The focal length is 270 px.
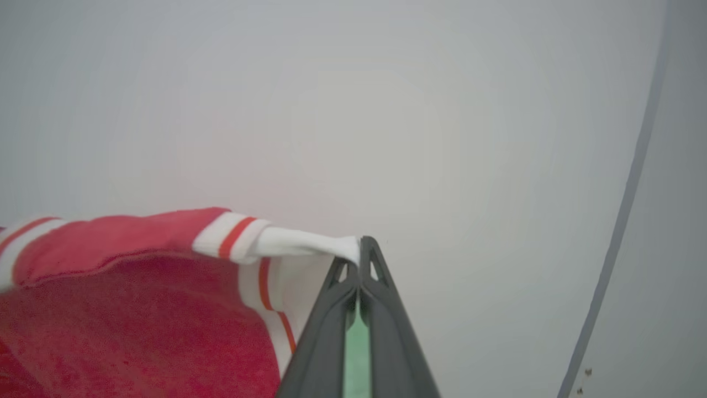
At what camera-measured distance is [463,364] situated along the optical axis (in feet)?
1.137
